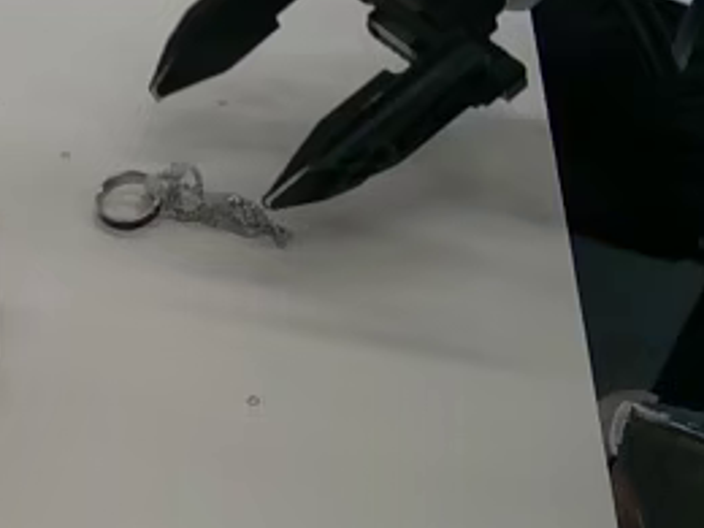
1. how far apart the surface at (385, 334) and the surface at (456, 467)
2.0 in
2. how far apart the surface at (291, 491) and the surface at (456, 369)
2.8 in
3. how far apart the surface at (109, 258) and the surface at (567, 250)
5.9 in
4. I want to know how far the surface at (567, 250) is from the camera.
14.5 in
